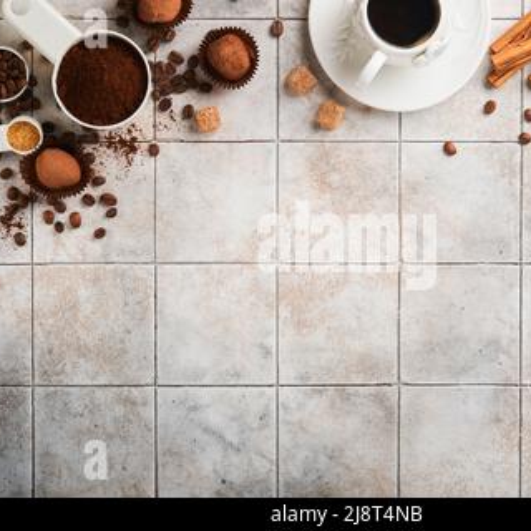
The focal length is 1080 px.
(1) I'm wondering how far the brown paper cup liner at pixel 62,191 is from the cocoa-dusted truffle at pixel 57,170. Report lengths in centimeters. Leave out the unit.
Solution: 2.3
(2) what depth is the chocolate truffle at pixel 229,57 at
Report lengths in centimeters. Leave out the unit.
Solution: 84.9
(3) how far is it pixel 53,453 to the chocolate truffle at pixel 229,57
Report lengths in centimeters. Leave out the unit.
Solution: 35.9
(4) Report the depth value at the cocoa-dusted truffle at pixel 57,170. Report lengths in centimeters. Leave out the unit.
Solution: 85.3
